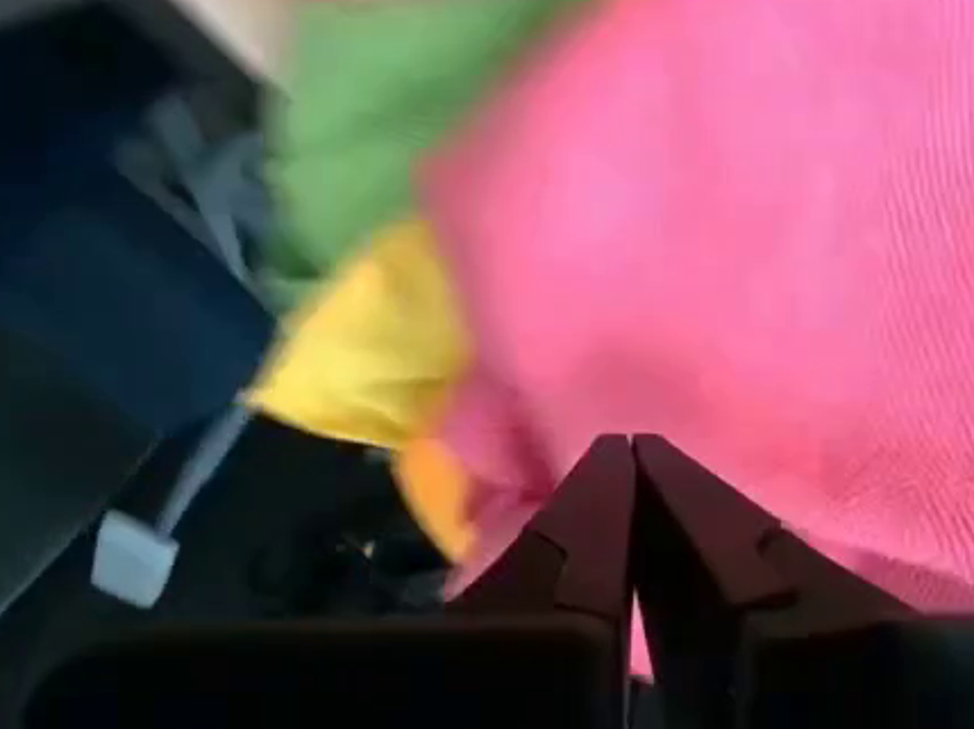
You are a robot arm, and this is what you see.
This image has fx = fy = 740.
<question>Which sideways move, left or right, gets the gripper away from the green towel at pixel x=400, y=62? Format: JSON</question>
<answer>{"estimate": "right"}</answer>
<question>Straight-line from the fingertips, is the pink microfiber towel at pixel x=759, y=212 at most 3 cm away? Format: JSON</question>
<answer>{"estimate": false}</answer>
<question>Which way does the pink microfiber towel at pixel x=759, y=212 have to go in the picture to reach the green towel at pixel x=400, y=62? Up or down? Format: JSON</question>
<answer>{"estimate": "up"}</answer>
